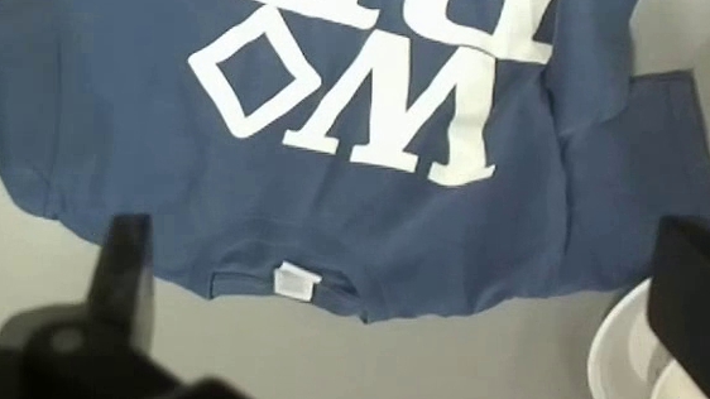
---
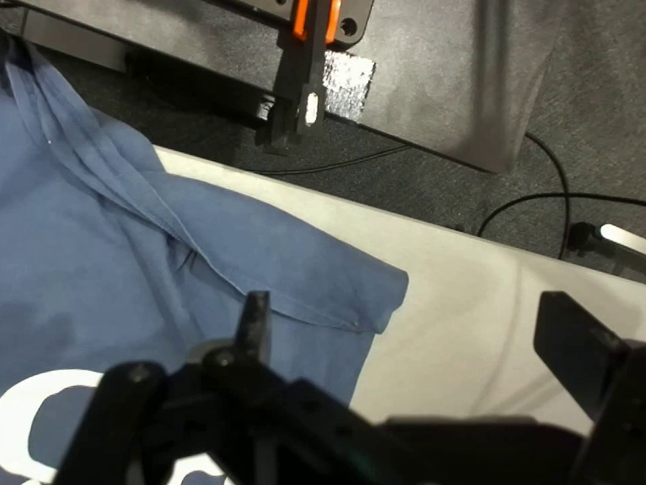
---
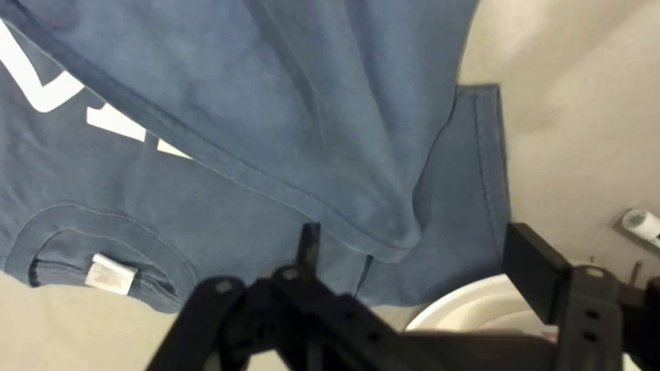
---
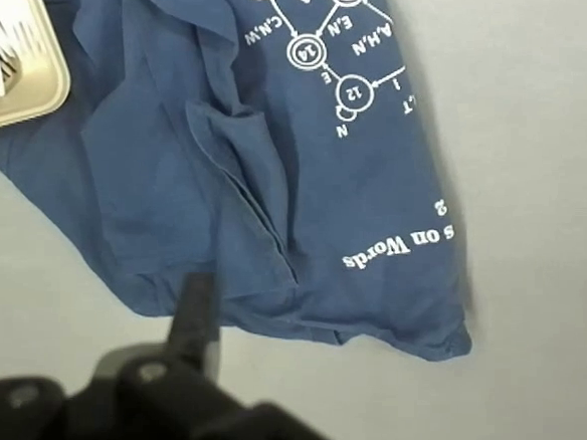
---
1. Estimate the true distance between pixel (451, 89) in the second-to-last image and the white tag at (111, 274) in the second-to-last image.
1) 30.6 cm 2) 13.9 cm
1)
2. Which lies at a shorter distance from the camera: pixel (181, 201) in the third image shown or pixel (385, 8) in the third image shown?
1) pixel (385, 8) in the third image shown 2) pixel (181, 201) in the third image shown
1)
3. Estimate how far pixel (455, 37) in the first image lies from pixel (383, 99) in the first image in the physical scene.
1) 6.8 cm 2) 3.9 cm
1)
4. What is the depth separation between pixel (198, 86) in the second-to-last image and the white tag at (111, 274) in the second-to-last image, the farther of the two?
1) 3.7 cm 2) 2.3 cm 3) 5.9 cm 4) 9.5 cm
3)
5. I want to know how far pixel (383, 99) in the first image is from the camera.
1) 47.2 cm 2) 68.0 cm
2)
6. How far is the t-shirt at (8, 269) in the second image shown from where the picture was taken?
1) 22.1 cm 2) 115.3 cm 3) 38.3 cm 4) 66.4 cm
3)
